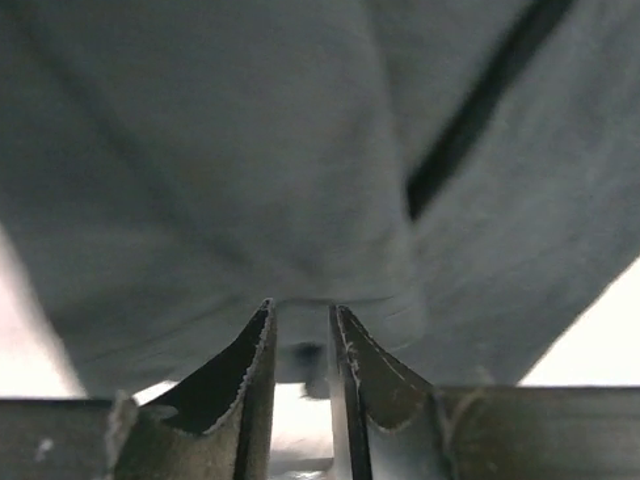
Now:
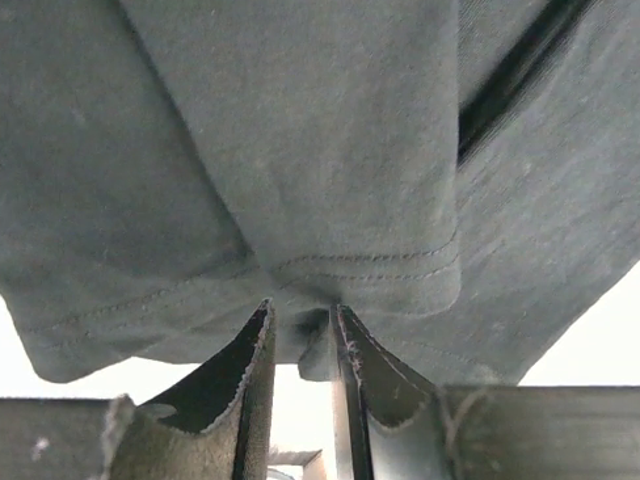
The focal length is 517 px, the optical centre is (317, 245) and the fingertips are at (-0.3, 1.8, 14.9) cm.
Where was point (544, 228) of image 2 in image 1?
[513, 261]
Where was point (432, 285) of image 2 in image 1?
[398, 323]
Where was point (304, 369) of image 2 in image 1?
[308, 387]
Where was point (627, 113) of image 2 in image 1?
[567, 165]
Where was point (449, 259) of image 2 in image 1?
[409, 300]
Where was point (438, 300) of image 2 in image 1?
[407, 335]
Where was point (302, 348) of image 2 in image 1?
[306, 369]
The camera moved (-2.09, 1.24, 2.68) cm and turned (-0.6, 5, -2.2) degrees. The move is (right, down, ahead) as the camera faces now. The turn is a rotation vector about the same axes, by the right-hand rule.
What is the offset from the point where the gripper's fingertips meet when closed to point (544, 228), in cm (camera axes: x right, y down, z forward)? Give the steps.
Match in image 1: (513, 261)
Lens distortion: small
Corrected for the turn = (513, 261) rotated by (0.6, -5, 2.2) degrees = (462, 262)
Disparity in x = 462 - 544 = -82 px
Pixels from centre = 462 - 317 = 145 px
Depth = (focal length · move right - pixels from centre · move ahead) / disparity = (517 · (-2.09) - 145 · 2.68) / (-82) = (-1080.53 - 388.6) / (-82) = -1469.13 / (-82) = 17.9 cm
Right of the camera = (x - centre x) · depth / focal length = (544 - 317) · 17.9 / 517 = 7.9 cm
Down from the camera = (y - centre y) · depth / focal length = (228 - 245) · 17.9 / 517 = -0.6 cm
Offset = (right, down, depth) - fingertips = (7.9, -0.6, 17.9) - (-0.3, 1.8, 14.9) = (8.2, -2.4, 3.0) cm
Between the fingers? no
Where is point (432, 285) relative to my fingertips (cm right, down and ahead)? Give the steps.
Match in image 1: (398, 323)
Lens distortion: small
Corrected for the turn = (398, 323) rotated by (0.6, -5, 2.2) degrees = (349, 319)
Disparity in x = 349 - 432 = -83 px
Pixels from centre = 349 - 317 = 32 px
Depth = (focal length · move right - pixels from centre · move ahead) / disparity = (517 · (-2.09) - 32 · 2.68) / (-83) = (-1080.53 - 85.76) / (-83) = -1166.29 / (-83) = 14.1 cm
Right of the camera = (x - centre x) · depth / focal length = (432 - 317) · 14.1 / 517 = 3.1 cm
Down from the camera = (y - centre y) · depth / focal length = (285 - 245) · 14.1 / 517 = 1.1 cm
Offset = (right, down, depth) - fingertips = (3.1, 1.1, 14.1) - (-0.3, 1.8, 14.9) = (3.4, -0.7, -0.8) cm
Between the fingers? maybe
